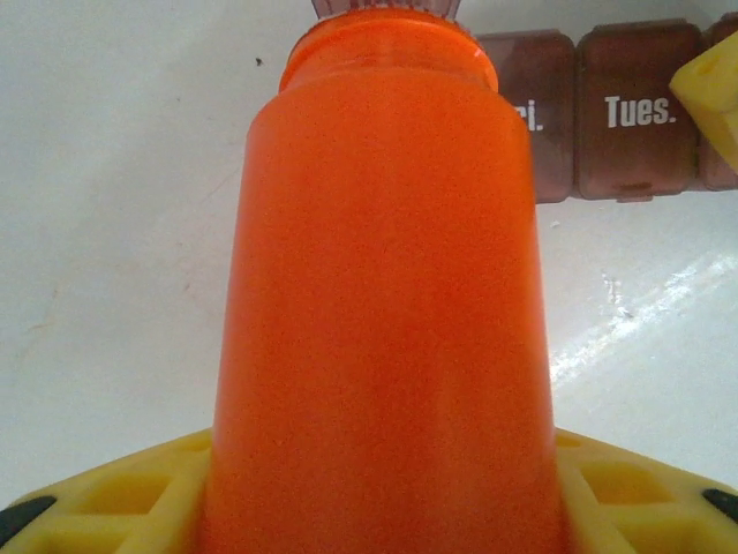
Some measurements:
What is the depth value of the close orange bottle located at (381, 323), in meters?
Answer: 0.059 m
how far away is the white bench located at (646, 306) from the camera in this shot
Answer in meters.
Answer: 0.135 m
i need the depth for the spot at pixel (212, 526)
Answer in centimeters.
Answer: 6.3 cm
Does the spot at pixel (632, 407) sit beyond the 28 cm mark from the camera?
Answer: No
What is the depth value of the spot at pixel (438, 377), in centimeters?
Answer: 5.8 cm
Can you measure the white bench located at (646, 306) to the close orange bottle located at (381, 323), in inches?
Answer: 4.4 in
